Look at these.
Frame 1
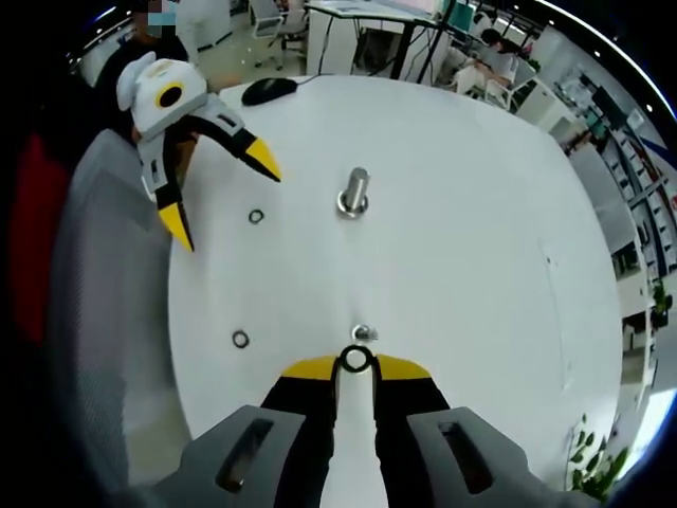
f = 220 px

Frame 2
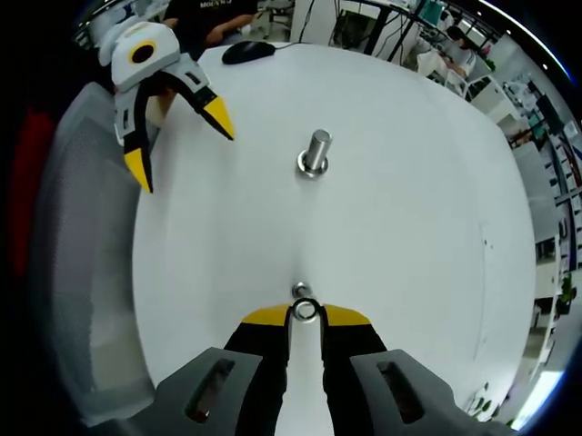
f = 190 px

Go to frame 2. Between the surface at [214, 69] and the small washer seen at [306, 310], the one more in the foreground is the small washer seen at [306, 310].
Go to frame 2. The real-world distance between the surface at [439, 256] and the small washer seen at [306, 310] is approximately 22.5 cm.
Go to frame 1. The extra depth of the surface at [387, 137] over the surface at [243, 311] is 10.7 cm.
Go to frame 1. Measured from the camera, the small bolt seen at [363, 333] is 21.9 cm away.
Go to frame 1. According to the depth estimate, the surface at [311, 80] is 36.7 cm from the camera.
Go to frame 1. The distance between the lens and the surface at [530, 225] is 31.1 cm.
